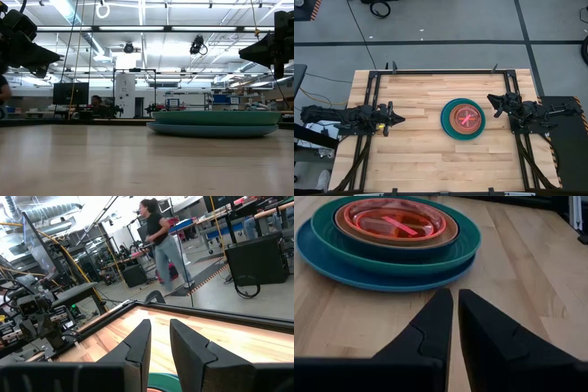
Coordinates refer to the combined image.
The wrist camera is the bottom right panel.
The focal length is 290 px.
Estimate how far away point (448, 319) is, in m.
0.078
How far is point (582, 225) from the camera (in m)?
0.712
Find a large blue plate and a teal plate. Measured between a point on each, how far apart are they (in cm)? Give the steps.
Large blue plate: pixel (337, 260), depth ≈ 36.1 cm
Teal plate: pixel (466, 237), depth ≈ 45.1 cm
Difference across the image ≈ 17.6 cm
Depth difference = 45.1 - 36.1 = 9.0 cm
Straight-line distance = √(difference across the image² + depth difference²) = √(17.6² + 9.0²) = 19.8 cm
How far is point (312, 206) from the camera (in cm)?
56.9
